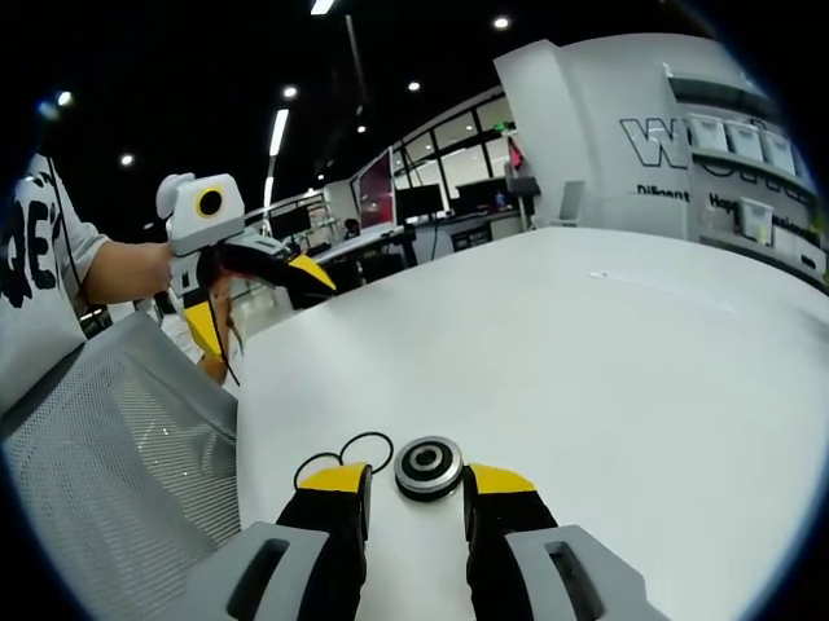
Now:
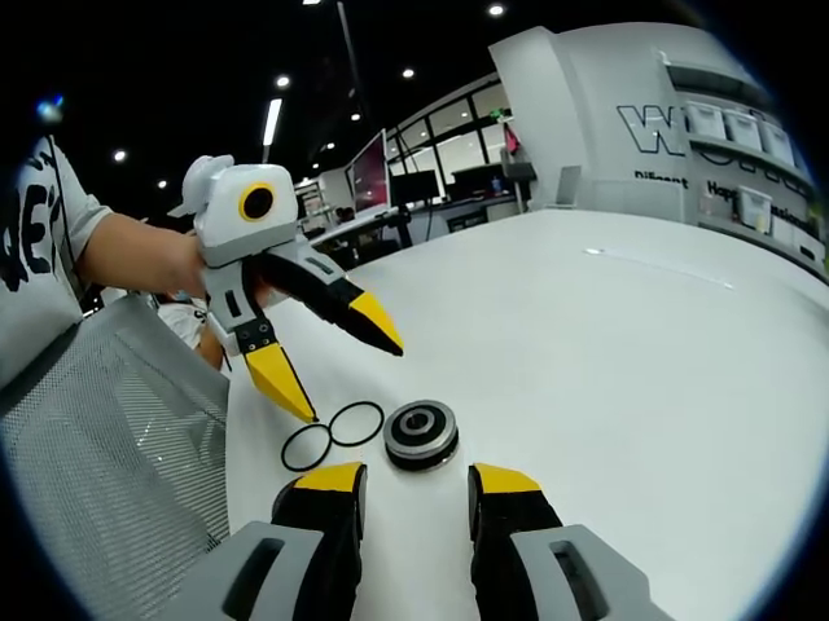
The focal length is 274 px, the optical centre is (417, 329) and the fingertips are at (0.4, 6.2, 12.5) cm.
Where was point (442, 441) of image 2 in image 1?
[449, 477]
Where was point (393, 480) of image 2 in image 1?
[402, 511]
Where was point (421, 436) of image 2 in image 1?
[430, 472]
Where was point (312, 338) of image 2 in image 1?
[320, 361]
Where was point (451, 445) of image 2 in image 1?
[457, 480]
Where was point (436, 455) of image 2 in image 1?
[443, 489]
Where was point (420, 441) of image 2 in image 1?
[428, 477]
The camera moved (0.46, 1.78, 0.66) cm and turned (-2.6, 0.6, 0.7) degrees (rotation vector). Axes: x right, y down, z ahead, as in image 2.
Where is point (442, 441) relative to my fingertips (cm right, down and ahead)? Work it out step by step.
In image 1: (449, 477)
Lens distortion: too large to triangulate
Depth ≈ 13.5 cm
Right of the camera ≈ 1.3 cm
Down from the camera ≈ 5.9 cm
From the fingertips = (right, down, depth) − fingertips = (1.3, 5.9, 13.5) − (0.4, 6.2, 12.5) = (0.9, -0.3, 1.0) cm
Between the fingers? maybe
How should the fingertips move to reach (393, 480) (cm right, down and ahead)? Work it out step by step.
In image 1: (402, 511)
Lens distortion: too large to triangulate
Depth ≈ 13.8 cm
Right of the camera ≈ -1.4 cm
Down from the camera ≈ 8.6 cm
From the fingertips = (right, down, depth) − fingertips = (-1.4, 8.6, 13.8) − (0.4, 6.2, 12.5) = (-1.8, 2.4, 1.3) cm
Between the fingers? no
